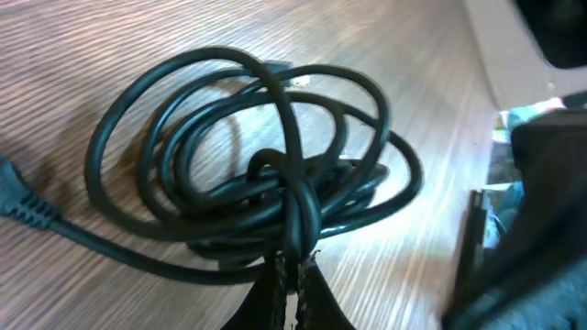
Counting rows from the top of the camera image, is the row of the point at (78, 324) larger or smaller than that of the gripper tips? larger
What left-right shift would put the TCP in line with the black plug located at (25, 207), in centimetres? left by 9.6 cm
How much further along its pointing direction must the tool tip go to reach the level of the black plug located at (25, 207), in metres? about 0.018 m
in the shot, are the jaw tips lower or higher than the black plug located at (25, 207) lower
